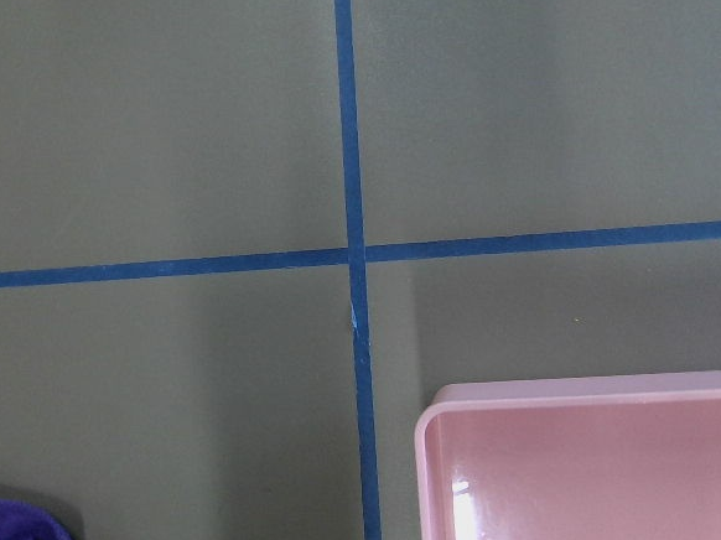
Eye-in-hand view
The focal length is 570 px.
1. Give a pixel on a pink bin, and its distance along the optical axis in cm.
(592,477), 32.7 cm
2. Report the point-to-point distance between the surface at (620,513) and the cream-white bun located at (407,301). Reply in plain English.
There isn't a cream-white bun in this view.
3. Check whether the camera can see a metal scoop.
No
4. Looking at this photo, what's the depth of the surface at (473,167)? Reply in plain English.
Roughly 34.5 cm.
